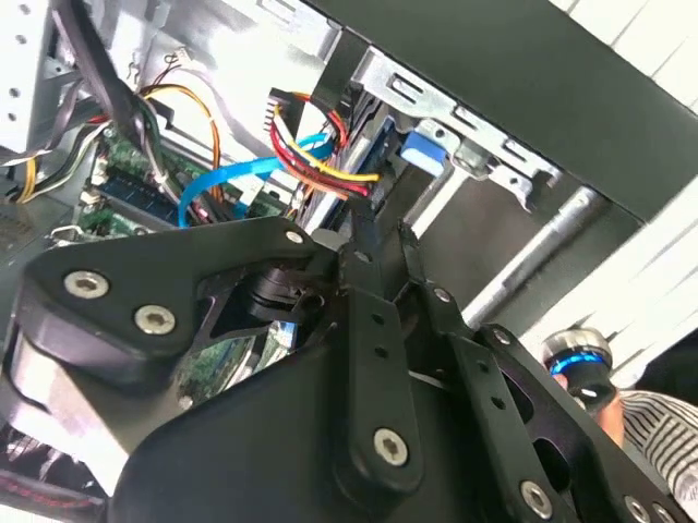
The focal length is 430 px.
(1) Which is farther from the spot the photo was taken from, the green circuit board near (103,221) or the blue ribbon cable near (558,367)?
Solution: blue ribbon cable
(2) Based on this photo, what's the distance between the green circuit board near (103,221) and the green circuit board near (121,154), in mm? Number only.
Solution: 65
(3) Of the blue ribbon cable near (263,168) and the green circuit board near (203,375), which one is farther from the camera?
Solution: green circuit board
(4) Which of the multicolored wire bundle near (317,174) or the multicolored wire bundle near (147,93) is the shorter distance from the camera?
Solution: multicolored wire bundle near (317,174)
